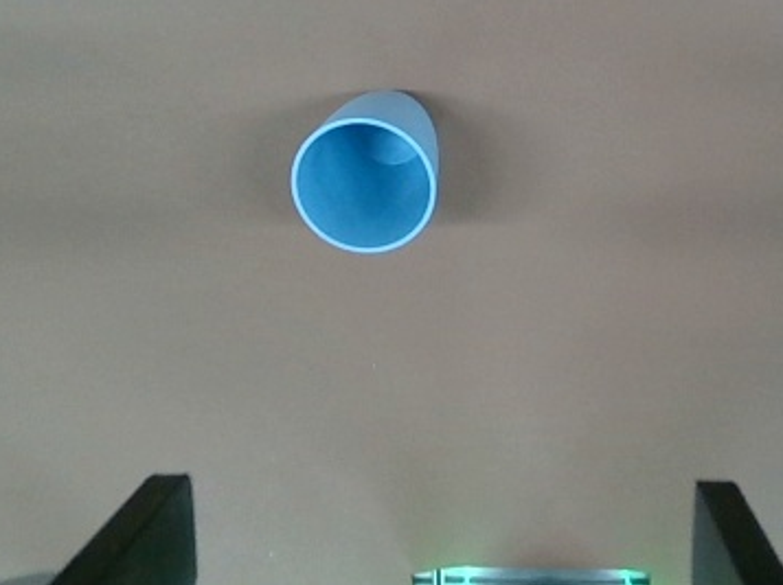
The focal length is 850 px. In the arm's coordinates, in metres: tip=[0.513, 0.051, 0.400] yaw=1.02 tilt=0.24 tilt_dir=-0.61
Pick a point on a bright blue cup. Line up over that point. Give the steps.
Bright blue cup: at (367, 165)
Spot straight below the gripper: (493, 68)
Offset right in the picture ≈ -0.080 m
Offset up in the picture ≈ -0.056 m
Picture right, in the arm's axes = (cos(yaw), sin(yaw)) = (cos(1.02), sin(1.02)) = (0.523, 0.852)
Picture up, in the arm's axes = (-sin(yaw), cos(yaw)) = (-0.852, 0.523)
Move = offset right × picture right + offset up × picture up = -0.080 × (0.523, 0.852) + (-0.056) × (-0.852, 0.523) = (0.006, -0.097) m
New position = tip + move = (0.513, 0.051) + (0.006, -0.097) = (0.519, -0.046) m
Distance to move = √(0.006² + (-0.097)²) = 0.097 m
Already lined up (within 0.02 m)? 0.097 ≥ 0.02, so no
